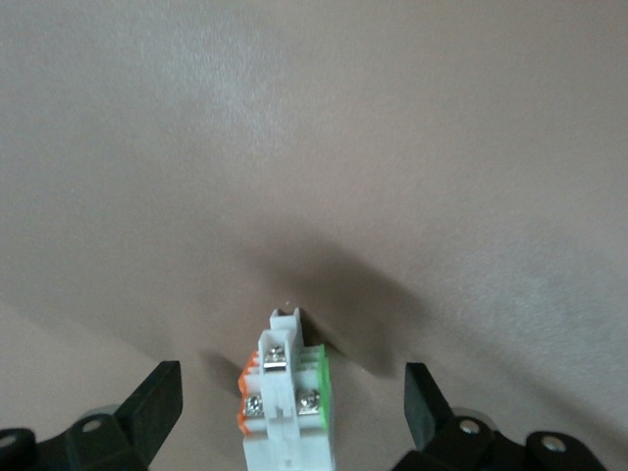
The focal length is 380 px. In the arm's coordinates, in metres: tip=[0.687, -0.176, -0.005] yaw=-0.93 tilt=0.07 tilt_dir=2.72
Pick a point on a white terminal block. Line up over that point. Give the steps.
White terminal block: pixel (287, 407)
Going straight down, the gripper lands at: (293, 383)
Error right in the picture ≈ 0.003 m
Error up in the picture ≈ 0.009 m (as if seen from straight overhead; perspective puts the point's pixel below the landing spot)
Picture right, in the arm's axes = (cos(yaw), sin(yaw)) = (cos(-0.93), sin(-0.93)) = (0.598, -0.802)
Picture up, in the arm's axes = (-sin(yaw), cos(yaw)) = (0.802, 0.598)
Move = error right · picture right + error up · picture up = 0.003 · (0.598, -0.802) + 0.009 · (0.802, 0.598) = (0.009, 0.003) m
New position = tip + move = (0.687, -0.176) + (0.009, 0.003) = (0.696, -0.173) m
Distance to move = √(0.009² + 0.003²) = 0.009 m
Already lined up (within 0.02 m)? 0.009 < 0.02, so yes
